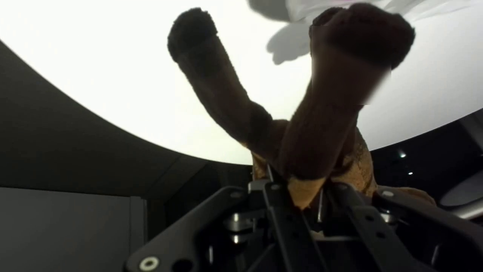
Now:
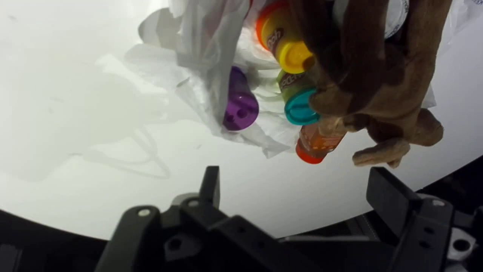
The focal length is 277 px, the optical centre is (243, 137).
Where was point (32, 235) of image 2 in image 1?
[151, 186]
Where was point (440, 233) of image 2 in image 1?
on the gripper
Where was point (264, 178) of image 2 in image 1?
hidden
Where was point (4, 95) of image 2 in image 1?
[133, 23]
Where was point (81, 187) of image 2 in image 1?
[201, 110]
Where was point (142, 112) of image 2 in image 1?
[246, 16]
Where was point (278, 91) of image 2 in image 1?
out of view
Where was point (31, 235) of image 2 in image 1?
[151, 185]
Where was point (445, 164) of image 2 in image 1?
out of view
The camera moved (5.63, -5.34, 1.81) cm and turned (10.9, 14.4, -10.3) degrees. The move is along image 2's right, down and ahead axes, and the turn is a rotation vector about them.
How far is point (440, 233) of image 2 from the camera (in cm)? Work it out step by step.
In image 1: it moves with the camera, so can't triangulate
Depth by eye: about 9.0 cm
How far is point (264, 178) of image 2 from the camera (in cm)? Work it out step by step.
In image 1: hidden, so can't triangulate
Depth by eye: about 48.7 cm
